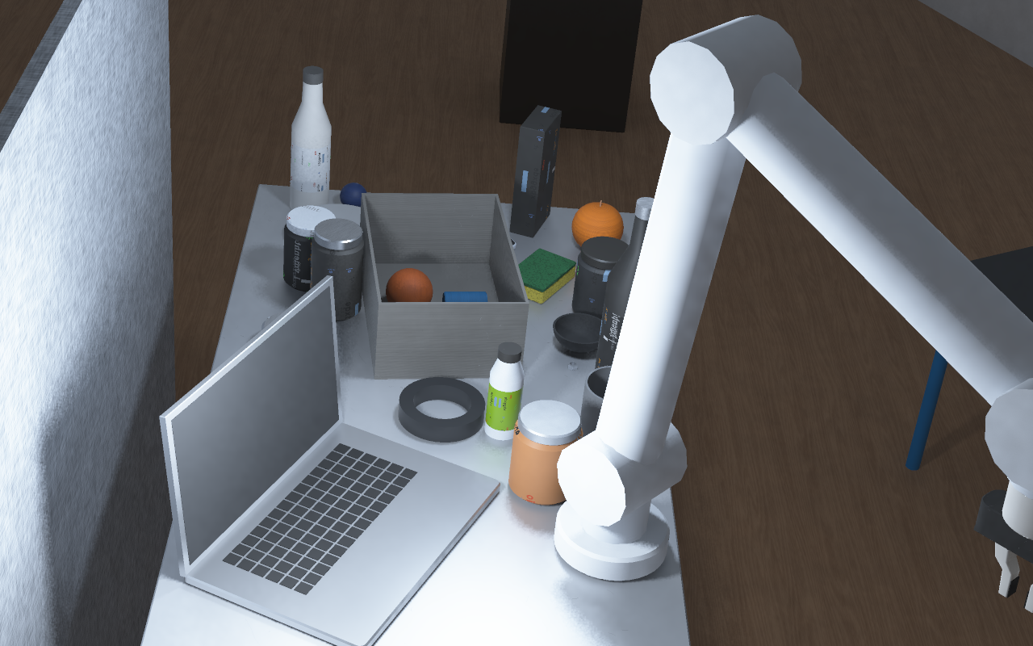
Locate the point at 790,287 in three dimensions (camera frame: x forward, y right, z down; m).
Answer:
(4.042, 0.637, -0.083)

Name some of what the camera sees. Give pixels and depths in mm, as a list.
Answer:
- sponge (545, 274): 2556 mm
- jar (340, 262): 2388 mm

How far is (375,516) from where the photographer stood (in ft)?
6.805

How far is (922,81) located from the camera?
16.762 feet

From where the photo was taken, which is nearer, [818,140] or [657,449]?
[818,140]

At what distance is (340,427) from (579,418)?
31.8cm

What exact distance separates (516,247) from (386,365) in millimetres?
419

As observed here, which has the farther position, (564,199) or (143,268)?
(564,199)

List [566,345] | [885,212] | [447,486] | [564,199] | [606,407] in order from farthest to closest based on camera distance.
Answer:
[564,199] > [566,345] > [447,486] > [606,407] > [885,212]

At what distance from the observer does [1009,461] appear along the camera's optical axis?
1577mm

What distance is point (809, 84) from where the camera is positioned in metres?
5.021

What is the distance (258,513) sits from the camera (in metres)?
2.061

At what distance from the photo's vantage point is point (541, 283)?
2.533m

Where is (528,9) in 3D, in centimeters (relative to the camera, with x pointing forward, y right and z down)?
(445.0, 3.0, -80.2)

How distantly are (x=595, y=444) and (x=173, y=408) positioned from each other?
1.542 feet

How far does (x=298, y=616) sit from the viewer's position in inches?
75.54

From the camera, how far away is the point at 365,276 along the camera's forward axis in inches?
96.61

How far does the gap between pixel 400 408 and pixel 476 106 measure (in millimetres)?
2544
